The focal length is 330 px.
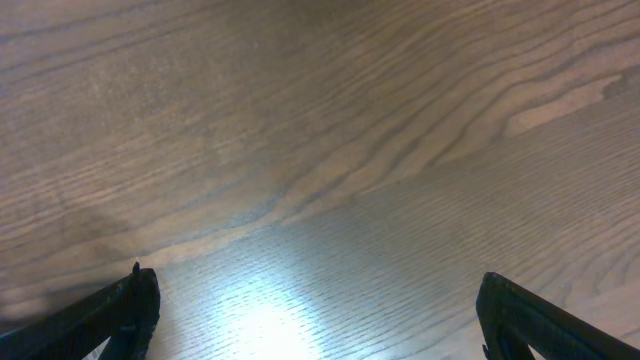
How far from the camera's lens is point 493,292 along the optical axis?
0.087 m

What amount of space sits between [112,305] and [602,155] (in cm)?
39.3

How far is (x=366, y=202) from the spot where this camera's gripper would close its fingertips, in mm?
206

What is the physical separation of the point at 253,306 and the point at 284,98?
19.1 cm

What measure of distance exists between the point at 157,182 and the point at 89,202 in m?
0.063

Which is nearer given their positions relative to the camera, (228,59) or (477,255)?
(228,59)

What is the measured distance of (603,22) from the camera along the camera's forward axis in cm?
29.1

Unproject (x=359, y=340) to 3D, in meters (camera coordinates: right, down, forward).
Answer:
(0.040, 0.154, 0.307)

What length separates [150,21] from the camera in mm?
272

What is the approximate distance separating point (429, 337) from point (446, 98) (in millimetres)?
226

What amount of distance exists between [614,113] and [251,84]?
33.5 cm

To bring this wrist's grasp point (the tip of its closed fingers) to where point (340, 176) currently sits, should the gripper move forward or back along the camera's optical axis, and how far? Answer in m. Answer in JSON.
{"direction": "forward", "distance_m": 0.197}

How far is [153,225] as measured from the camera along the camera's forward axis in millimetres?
288

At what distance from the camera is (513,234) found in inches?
12.00

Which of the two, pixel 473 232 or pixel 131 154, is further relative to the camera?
pixel 473 232

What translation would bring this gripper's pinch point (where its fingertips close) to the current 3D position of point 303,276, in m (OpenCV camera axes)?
(-0.012, 0.055, 0.204)

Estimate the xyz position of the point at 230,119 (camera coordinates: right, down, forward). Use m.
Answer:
(-0.075, -0.052, 0.283)

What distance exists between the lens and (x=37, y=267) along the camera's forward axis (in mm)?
286

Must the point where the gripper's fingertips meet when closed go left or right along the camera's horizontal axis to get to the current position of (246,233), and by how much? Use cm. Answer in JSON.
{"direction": "left", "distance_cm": 6.3}

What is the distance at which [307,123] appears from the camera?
28.6 cm

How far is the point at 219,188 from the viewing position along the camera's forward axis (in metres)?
0.288

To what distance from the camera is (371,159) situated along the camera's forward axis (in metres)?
0.292

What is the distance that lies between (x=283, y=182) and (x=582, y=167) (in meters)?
0.280

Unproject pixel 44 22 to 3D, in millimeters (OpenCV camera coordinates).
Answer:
(-227, -130, 268)

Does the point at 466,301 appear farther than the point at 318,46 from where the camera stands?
Yes
